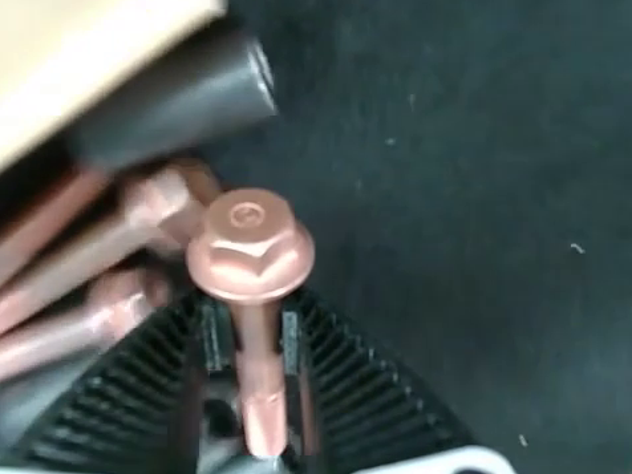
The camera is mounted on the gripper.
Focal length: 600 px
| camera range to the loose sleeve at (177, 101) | 4.5 in |
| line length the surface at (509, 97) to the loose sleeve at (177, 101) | 2.8 in |
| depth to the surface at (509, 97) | 5.2 in |
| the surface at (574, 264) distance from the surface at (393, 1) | 3.2 in |
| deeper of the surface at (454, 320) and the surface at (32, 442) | the surface at (454, 320) |
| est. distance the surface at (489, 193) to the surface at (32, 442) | 4.2 in |
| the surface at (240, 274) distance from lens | 4.4 in |
